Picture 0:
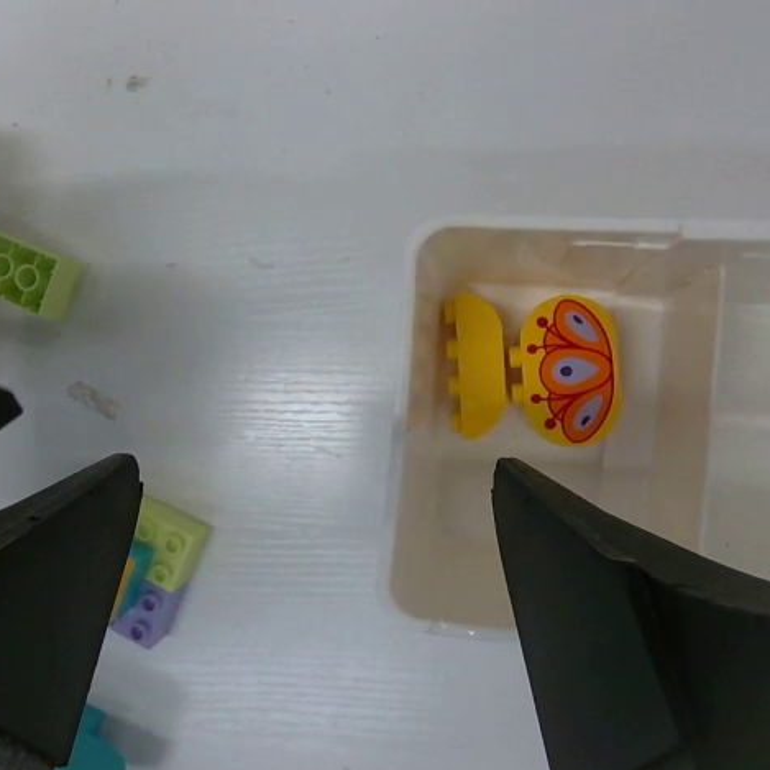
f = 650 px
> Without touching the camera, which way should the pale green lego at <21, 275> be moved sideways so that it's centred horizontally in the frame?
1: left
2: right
2
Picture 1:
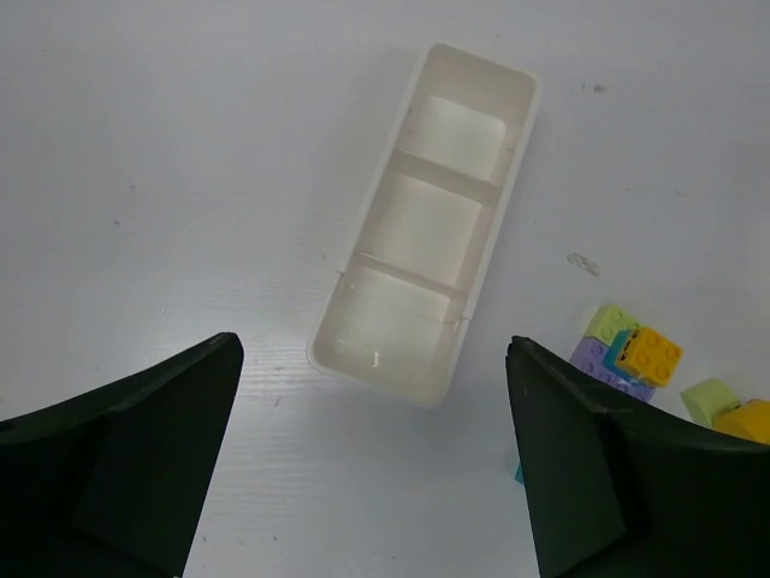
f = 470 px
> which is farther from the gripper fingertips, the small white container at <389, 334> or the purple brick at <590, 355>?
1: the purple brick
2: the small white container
1
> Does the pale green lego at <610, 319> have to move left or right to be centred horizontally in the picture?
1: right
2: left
2
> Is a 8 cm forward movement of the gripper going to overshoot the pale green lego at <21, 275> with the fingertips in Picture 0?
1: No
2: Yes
1
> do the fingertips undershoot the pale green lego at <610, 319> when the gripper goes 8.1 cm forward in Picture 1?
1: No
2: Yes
2
